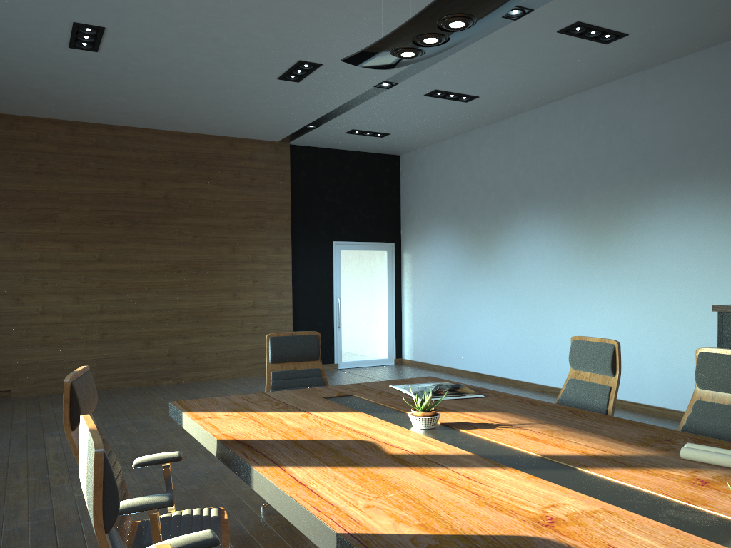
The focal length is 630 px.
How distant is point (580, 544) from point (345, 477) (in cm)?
83

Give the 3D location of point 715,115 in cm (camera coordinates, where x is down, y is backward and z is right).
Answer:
(-181, -613, 339)

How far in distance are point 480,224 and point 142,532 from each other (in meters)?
7.44

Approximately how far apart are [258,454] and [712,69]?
601 cm

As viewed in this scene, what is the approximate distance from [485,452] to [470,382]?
22.2 feet

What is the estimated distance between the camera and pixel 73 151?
8627 mm

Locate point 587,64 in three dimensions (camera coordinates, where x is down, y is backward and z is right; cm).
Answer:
(-250, -661, 232)

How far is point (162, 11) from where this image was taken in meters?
5.20

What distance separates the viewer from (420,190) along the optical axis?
1069cm

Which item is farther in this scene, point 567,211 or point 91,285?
point 91,285

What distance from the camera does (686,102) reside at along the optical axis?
6391mm

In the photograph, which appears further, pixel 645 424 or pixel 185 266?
pixel 185 266

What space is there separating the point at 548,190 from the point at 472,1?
596 centimetres

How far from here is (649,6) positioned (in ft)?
17.2

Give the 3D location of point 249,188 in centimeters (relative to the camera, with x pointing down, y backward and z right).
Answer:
(-178, -982, -180)

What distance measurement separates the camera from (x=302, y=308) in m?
10.4

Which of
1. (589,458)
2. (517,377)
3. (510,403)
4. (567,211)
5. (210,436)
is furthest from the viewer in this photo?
(517,377)

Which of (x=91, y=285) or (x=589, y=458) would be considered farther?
(x=91, y=285)

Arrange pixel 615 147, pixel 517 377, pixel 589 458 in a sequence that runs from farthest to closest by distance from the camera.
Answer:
pixel 517 377
pixel 615 147
pixel 589 458

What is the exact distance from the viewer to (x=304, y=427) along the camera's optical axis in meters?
2.91

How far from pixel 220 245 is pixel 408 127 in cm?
333

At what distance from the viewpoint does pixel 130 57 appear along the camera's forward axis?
6.25 meters

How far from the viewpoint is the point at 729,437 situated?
291cm
